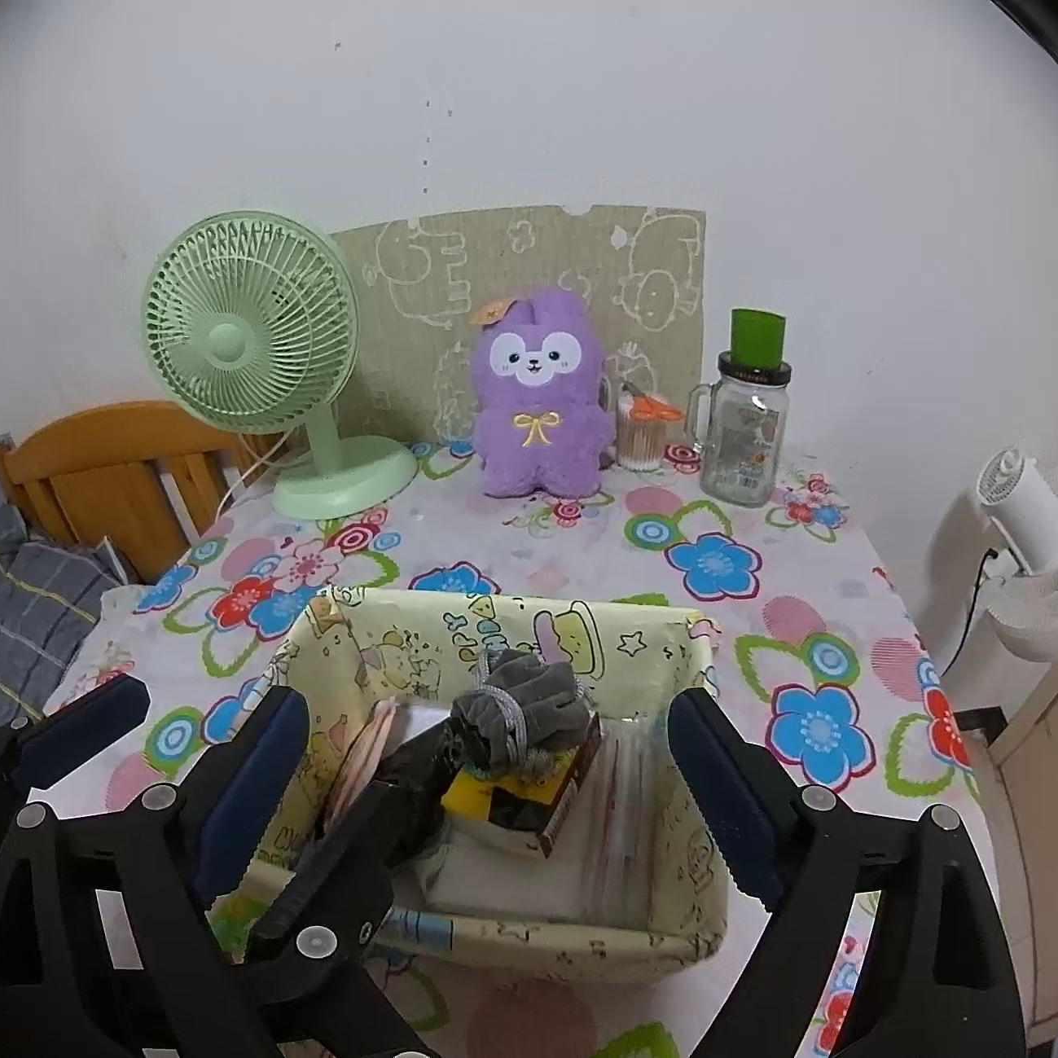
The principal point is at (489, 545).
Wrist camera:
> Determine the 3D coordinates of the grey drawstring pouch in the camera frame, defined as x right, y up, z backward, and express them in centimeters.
1.8, -6.1, -19.6
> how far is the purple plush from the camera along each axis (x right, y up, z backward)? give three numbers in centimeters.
5.1, 14.2, -45.9
